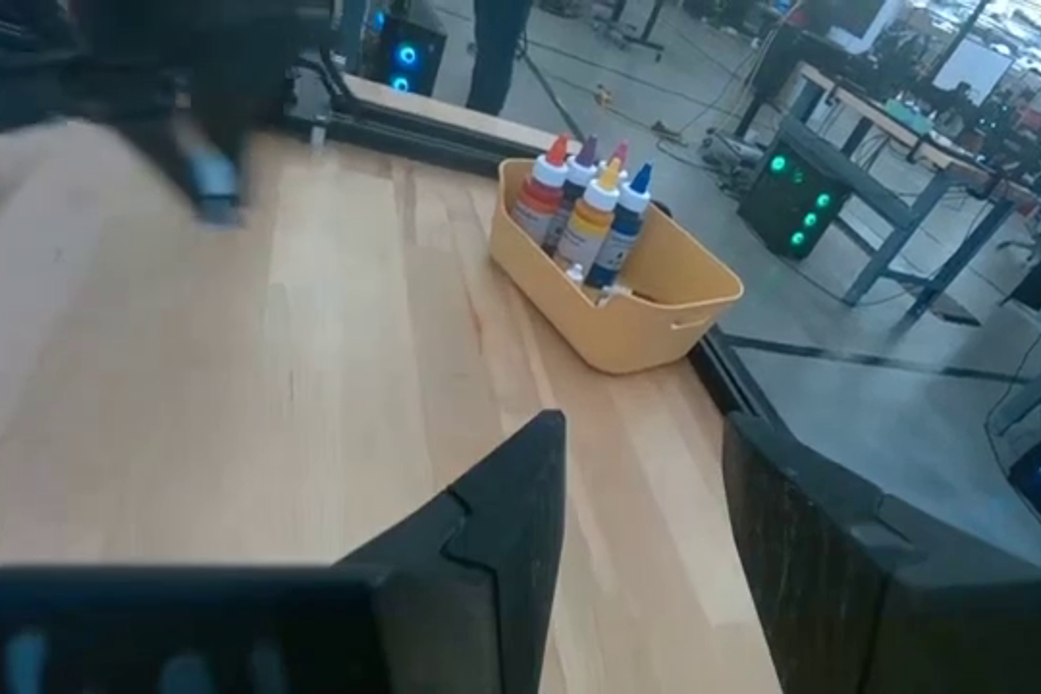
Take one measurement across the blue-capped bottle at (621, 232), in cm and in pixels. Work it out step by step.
Actual span ≈ 11.6 cm
Edge pixels: (600, 287), (649, 164)
Span in pixels = √((649 − 600)² + (287 − 164)²) = 132 px
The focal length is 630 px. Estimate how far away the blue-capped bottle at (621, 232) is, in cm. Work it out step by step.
Depth = focal length × actual span / span in pixels = 630 × 11.6 / 132 = 55.4 cm
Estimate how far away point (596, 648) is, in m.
0.304
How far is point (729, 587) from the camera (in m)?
0.369
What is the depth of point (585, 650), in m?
0.300
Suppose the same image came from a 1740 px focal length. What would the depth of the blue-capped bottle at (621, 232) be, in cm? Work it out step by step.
Depth = focal length × actual span / span in pixels = 1740 × 11.6 / 132 = 152.9 cm
